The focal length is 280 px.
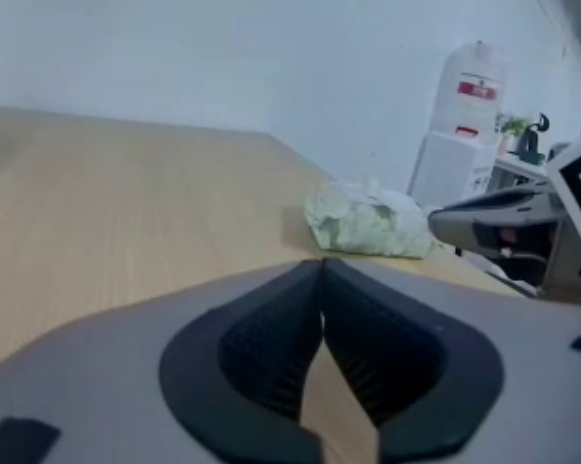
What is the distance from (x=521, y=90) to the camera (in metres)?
1.688

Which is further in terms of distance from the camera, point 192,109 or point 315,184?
point 192,109

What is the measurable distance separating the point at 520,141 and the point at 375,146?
2115 millimetres

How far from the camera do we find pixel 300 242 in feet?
1.207

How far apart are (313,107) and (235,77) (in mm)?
303

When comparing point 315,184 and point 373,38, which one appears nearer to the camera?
point 315,184

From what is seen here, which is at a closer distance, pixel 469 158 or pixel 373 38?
pixel 373 38

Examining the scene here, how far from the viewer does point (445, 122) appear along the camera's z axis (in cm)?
119.5

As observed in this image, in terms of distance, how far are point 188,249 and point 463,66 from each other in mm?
1405

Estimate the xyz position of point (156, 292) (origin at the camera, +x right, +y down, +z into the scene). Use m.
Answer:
(-0.115, 0.057, 0.249)

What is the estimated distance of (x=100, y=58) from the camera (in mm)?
545

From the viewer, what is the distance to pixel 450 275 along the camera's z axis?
35.2 centimetres

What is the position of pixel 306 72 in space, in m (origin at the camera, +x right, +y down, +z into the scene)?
(0.045, -0.513, 0.812)

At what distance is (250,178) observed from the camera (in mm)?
511

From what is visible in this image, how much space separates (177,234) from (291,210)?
6.94 inches

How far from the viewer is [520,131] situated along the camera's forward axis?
1.527 meters

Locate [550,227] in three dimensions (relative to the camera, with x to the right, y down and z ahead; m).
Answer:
(0.158, 0.010, 0.140)

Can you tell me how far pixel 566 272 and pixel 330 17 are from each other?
95.0 centimetres

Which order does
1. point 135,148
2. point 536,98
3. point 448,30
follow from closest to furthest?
1. point 135,148
2. point 448,30
3. point 536,98

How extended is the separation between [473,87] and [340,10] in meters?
0.764

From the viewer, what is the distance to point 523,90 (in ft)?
5.602

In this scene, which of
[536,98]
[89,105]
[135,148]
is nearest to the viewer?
[135,148]

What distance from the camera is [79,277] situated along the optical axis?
23.3 centimetres
